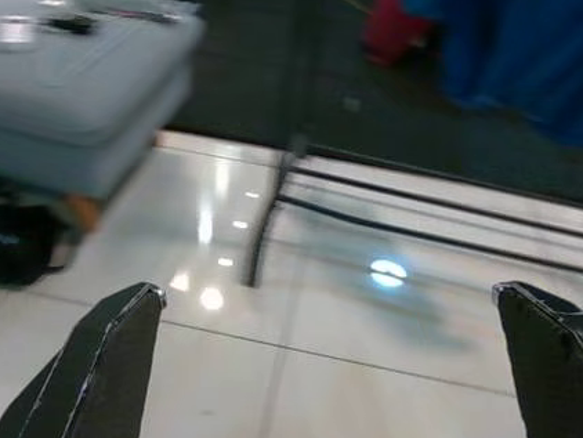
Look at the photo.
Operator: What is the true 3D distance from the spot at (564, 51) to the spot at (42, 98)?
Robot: 79.9 cm or so.
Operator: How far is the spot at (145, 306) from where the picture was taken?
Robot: That's 10.1 cm.
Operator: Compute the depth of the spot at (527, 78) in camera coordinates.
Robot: Depth: 83.9 cm.
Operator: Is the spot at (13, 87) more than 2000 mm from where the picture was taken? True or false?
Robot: False
